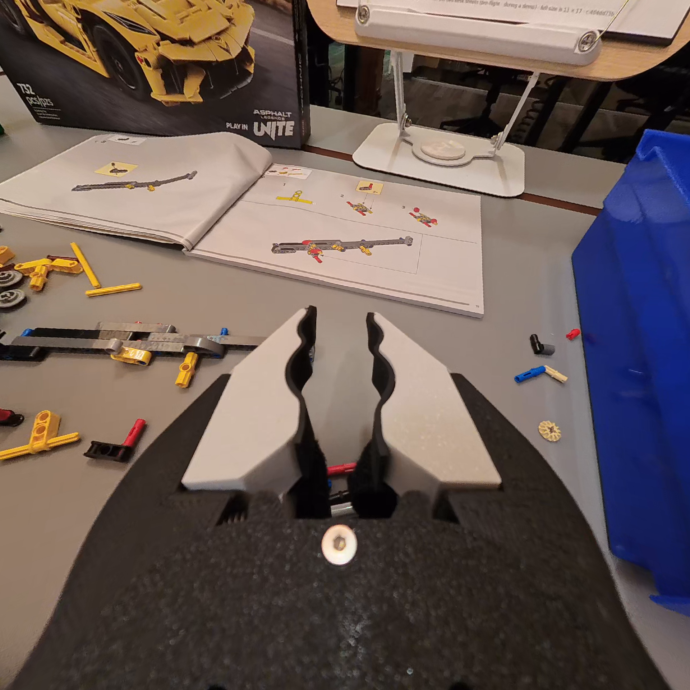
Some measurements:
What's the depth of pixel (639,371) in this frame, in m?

0.161 meters, roughly.

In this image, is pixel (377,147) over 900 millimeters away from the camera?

no

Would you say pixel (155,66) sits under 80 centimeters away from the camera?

yes

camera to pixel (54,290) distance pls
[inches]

Around 9.3 inches.

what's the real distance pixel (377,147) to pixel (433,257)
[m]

Around 0.246 meters.

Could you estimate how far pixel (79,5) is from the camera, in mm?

Approximately 316 millimeters.

